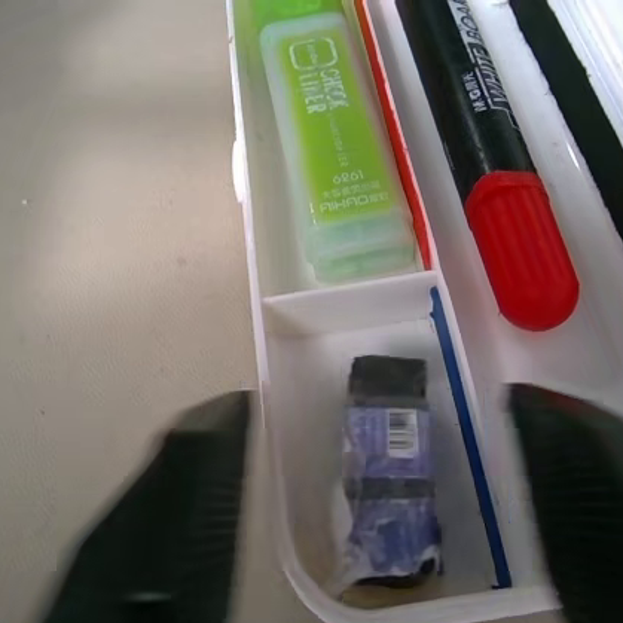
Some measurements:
Query: How big is the red cap along its longest side (millimetres)?
Result: 36
Query: What width must the gripper clear to close on the red cap (millimetres)?
Result: 16
Query: What depth would a depth sensor at the camera report for the green marker (millimetres)?
Result: 124
